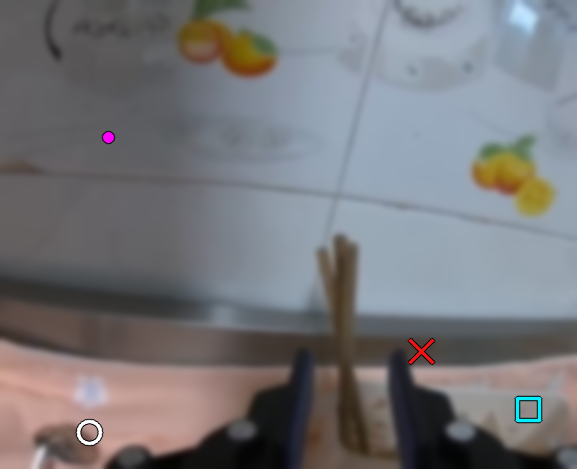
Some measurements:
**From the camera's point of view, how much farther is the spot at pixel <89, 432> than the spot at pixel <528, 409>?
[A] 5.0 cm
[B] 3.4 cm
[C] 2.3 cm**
[A] 5.0 cm

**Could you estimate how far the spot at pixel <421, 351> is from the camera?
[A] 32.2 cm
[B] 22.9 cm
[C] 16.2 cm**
[A] 32.2 cm

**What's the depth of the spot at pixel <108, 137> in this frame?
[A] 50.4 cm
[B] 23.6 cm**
[B] 23.6 cm

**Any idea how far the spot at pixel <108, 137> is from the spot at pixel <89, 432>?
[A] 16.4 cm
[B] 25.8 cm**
[B] 25.8 cm

